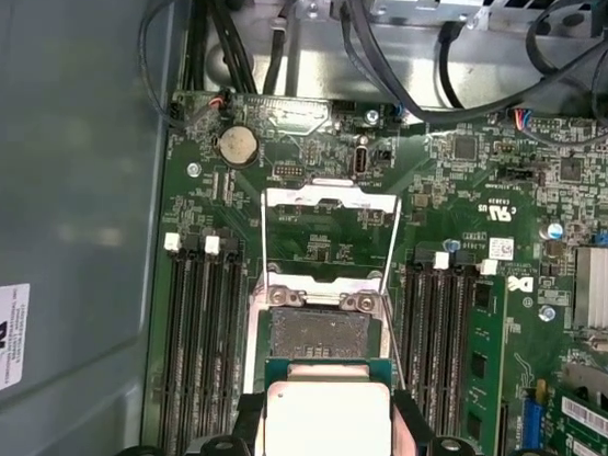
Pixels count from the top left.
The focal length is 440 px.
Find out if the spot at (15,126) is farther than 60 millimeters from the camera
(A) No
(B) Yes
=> B
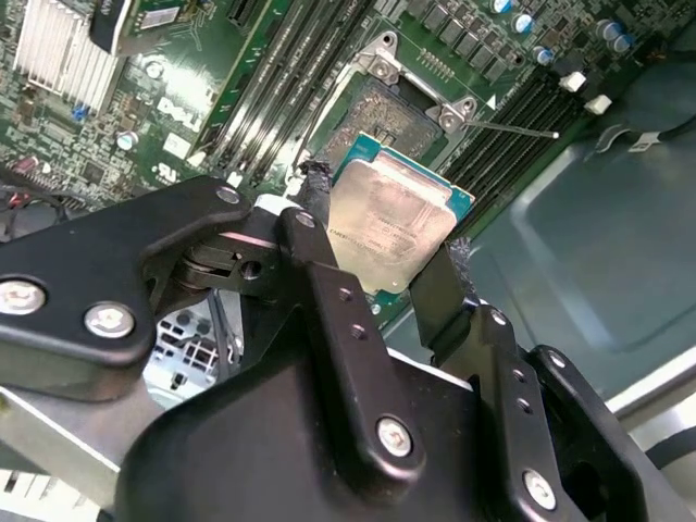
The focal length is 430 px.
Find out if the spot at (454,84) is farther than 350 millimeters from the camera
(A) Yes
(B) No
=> B
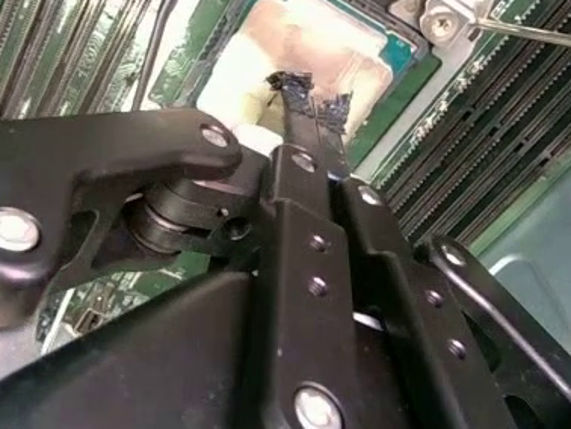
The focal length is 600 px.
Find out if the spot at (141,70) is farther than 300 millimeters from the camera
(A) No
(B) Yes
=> A
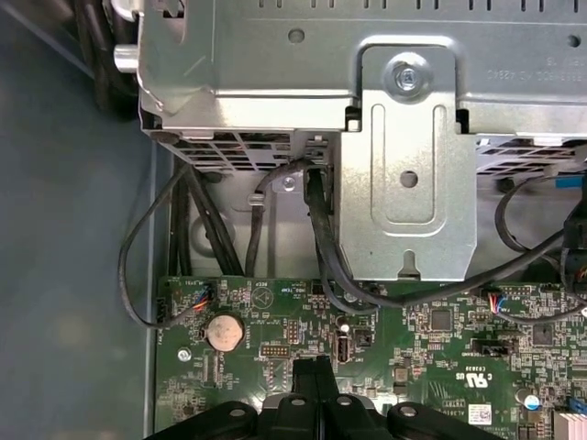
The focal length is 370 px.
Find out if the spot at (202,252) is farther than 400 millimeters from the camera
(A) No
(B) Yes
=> A
